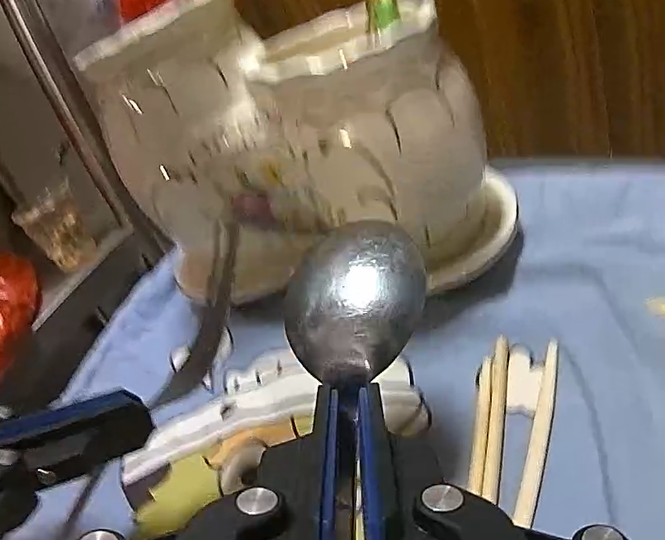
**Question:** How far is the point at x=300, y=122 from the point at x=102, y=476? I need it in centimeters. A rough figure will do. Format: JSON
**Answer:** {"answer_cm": 18}

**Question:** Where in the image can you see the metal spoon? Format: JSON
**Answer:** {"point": [356, 308]}

